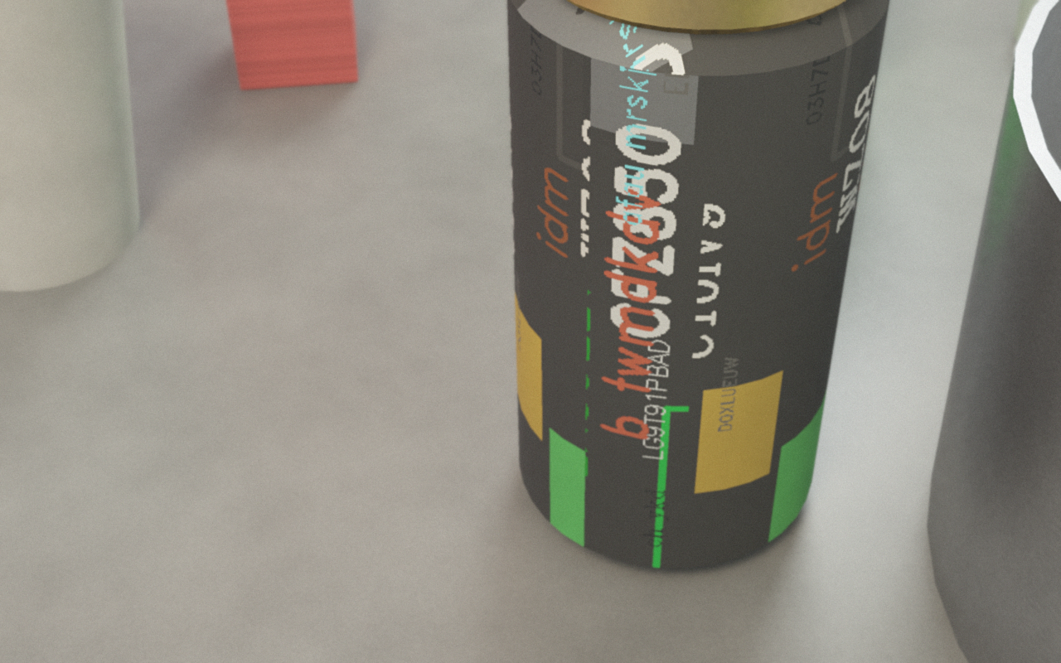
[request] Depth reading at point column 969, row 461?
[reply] 29.6 centimeters
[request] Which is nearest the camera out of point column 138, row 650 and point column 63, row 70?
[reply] point column 138, row 650
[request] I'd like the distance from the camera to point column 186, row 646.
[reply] 31.6 centimeters
